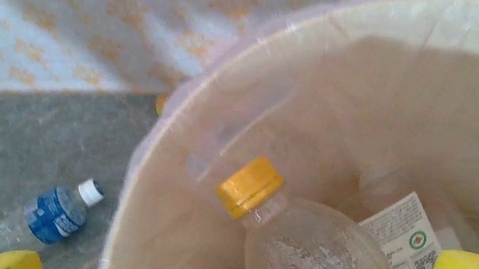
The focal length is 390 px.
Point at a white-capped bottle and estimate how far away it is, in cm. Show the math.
Pixel: (55, 215)
Edges: (29, 202), (51, 243)
Apparent size = sqrt((51 - 29)^2 + (243 - 202)^2) = 47 px
Actual size ≈ 5.9 cm
Depth = focal length * actual size / apparent size = 390 * 5.9 / 47 = 49.0 cm
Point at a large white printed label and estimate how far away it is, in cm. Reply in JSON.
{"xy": [402, 230], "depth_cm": 25.6}
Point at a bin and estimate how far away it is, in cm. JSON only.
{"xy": [428, 79], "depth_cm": 23.4}
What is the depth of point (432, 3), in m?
0.198
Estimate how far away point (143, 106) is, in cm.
62.0
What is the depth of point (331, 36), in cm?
21.6
